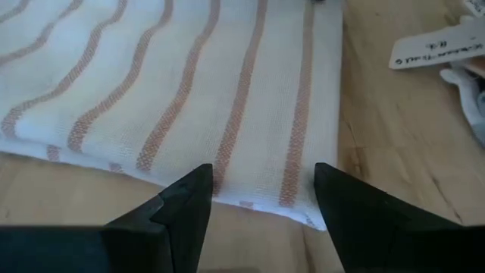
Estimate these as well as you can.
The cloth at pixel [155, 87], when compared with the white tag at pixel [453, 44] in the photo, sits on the left.
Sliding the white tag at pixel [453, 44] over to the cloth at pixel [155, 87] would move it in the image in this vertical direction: down.
